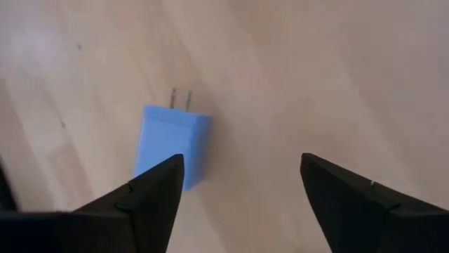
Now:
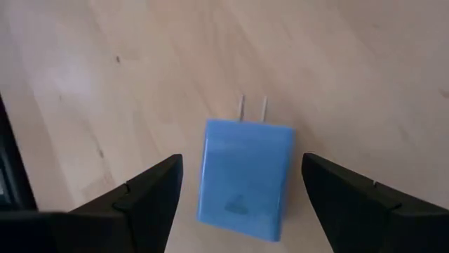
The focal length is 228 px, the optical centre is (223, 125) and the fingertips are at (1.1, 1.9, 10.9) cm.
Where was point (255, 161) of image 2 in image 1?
[176, 137]
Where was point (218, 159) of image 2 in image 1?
[151, 135]
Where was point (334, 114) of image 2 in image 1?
[238, 106]
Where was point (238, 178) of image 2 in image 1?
[164, 150]
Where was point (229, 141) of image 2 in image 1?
[161, 123]
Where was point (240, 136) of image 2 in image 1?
[169, 121]
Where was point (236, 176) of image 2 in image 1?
[163, 148]
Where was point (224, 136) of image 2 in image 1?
[157, 120]
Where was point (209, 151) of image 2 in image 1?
[145, 130]
